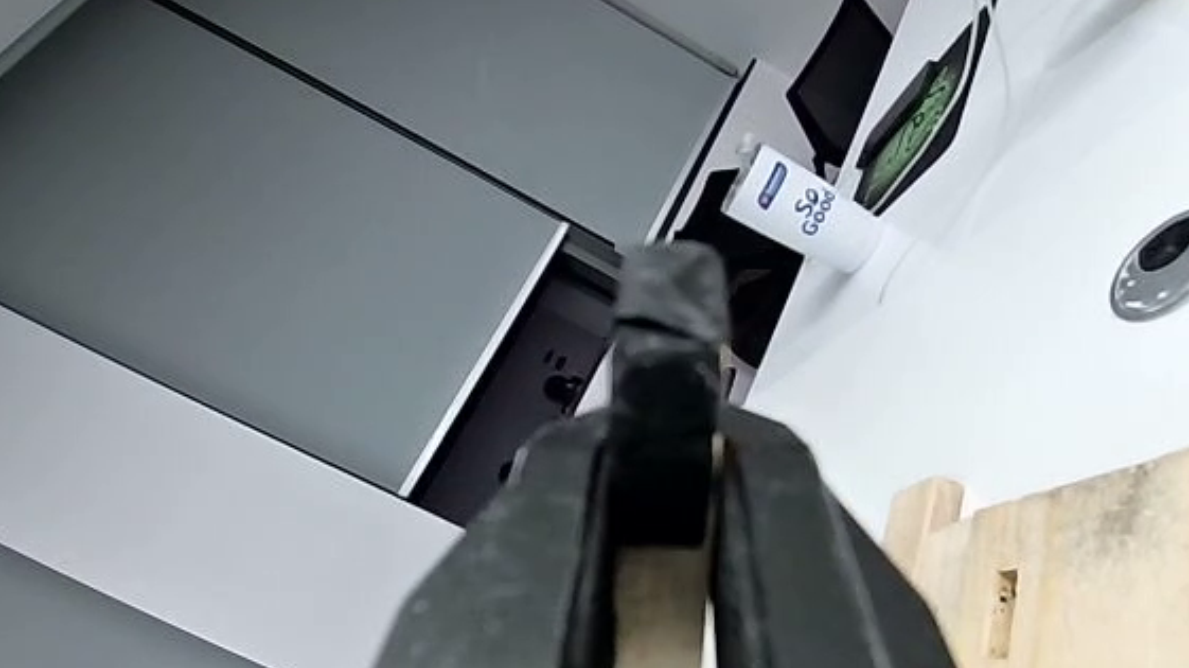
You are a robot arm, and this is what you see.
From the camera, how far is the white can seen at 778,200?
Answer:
Roughly 27.6 inches
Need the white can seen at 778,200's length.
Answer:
Roughly 6.6 inches
